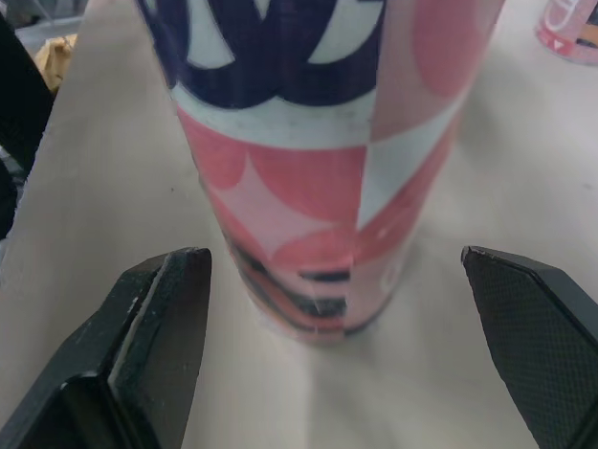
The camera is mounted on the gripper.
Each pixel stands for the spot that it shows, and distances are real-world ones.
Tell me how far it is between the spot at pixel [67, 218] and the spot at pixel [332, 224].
14.6 centimeters.

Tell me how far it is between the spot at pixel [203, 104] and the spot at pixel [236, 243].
4.2 centimeters.

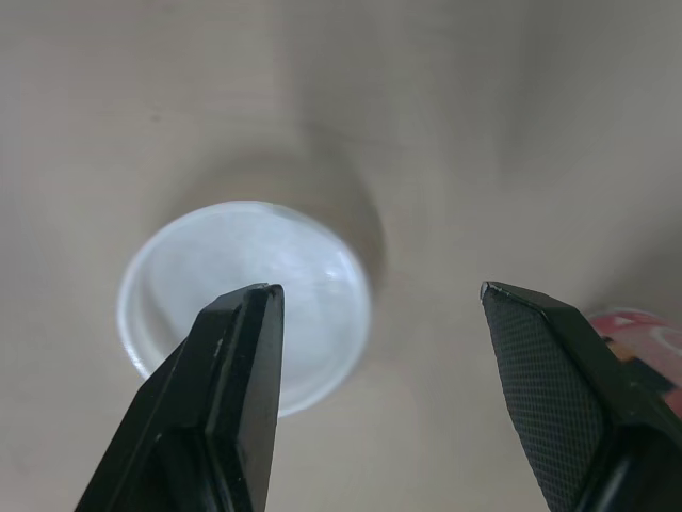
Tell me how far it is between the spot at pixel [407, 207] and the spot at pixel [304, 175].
3.4 centimeters.

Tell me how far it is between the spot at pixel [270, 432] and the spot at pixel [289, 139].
7.9 centimeters.

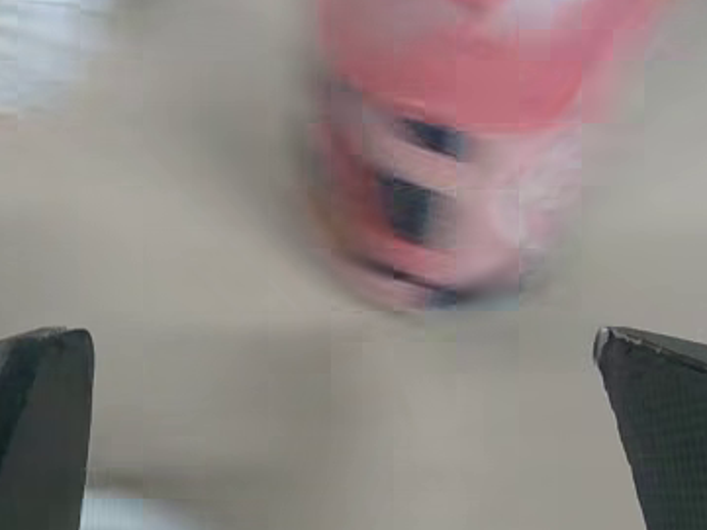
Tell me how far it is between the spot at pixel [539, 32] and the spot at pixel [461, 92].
1.6 centimeters.

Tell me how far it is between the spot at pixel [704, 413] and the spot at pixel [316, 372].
8.6 centimeters.

